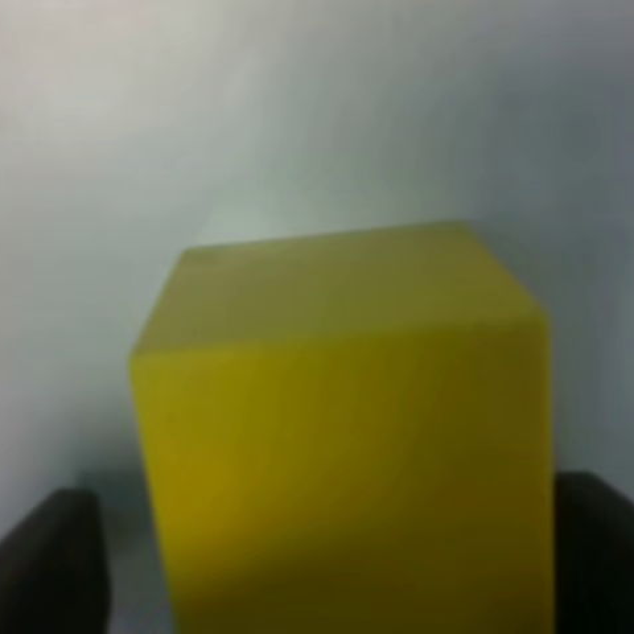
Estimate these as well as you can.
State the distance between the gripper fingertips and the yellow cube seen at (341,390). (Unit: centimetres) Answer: 4.3
